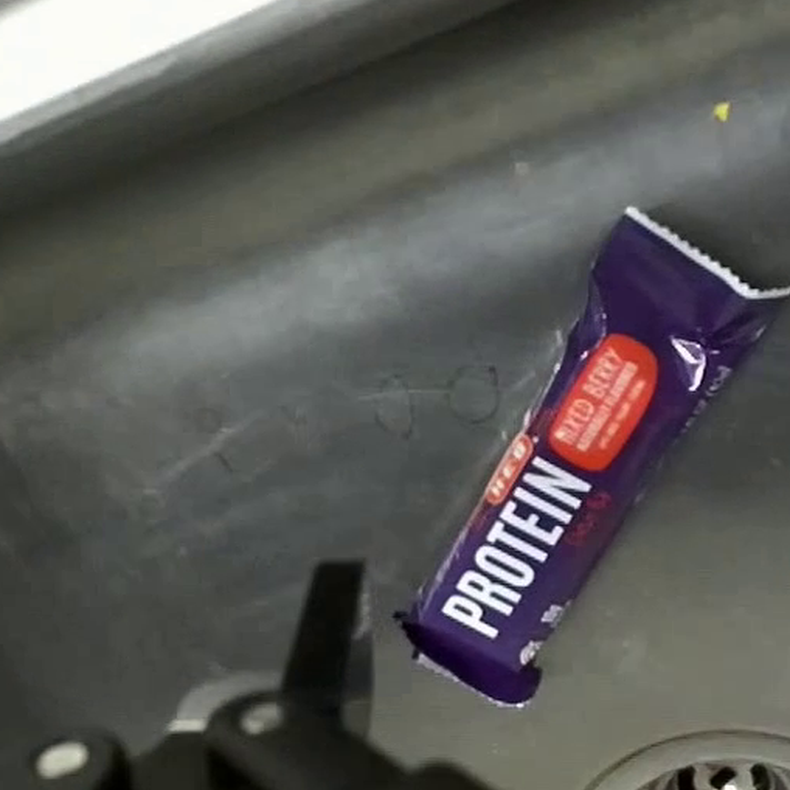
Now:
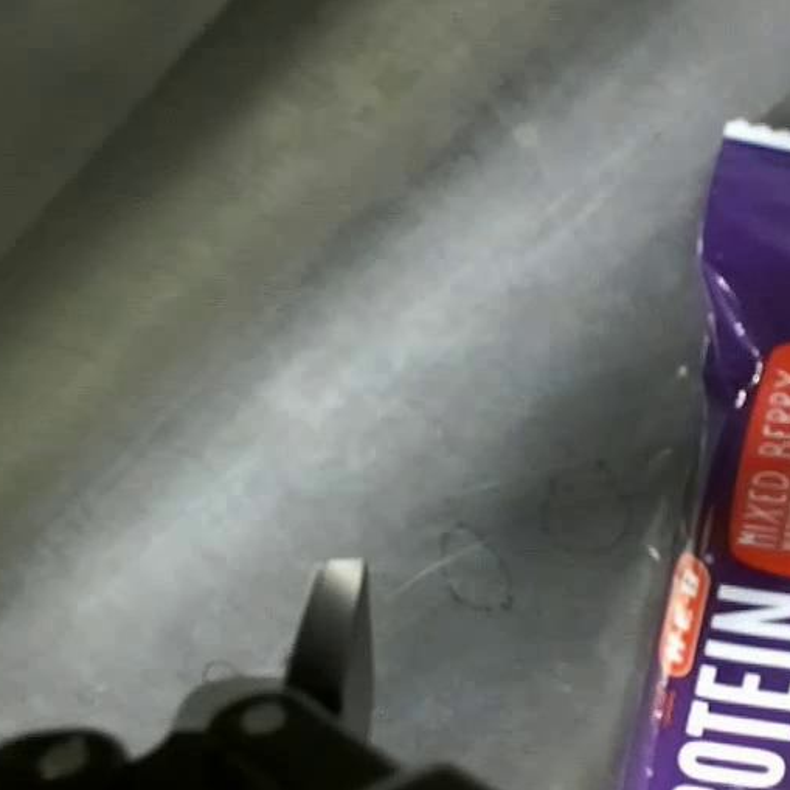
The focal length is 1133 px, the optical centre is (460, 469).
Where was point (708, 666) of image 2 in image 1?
[512, 502]
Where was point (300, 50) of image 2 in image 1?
[417, 72]
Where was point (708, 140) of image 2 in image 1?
[616, 211]
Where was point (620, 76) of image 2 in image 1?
[583, 158]
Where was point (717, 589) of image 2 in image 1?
[533, 458]
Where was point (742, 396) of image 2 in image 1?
[585, 354]
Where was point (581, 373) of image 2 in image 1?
[501, 312]
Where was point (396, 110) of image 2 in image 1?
[456, 126]
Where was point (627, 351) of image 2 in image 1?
[532, 309]
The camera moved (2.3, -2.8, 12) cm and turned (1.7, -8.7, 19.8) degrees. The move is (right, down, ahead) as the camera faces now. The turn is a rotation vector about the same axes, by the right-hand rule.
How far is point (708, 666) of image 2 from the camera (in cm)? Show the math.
In image 1: (512, 502)
Lens distortion: small
Corrected for the turn = (512, 502) rotated by (-1.7, 8.7, -19.8) degrees = (698, 486)
Parallax in y = 486 - 666 = -180 px
Pixels from centre = 486 - 469 = 17 px
Depth = (focal length × move down - pixels from centre × move ahead) / parallax = (1133 × (-2.8) - 17 × 12) / (-180) = (-3172.4 - 204) / (-180) = -3376.4 / (-180) = 18.8 cm
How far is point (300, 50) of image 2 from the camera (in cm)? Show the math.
In image 1: (417, 72)
Lens distortion: small
Corrected for the turn = (417, 72) rotated by (-1.7, 8.7, -19.8) degrees = (461, 118)
Parallax in x = 461 - 300 = 161 px
Pixels from centre = 461 - 460 = 1 px
Depth = (focal length × move right - pixels from centre × move ahead) / parallax = (1133 × 2.3 - 1 × 12) / 161 = (2605.9 - 12) / 161 = 2593.9 / 161 = 16.1 cm
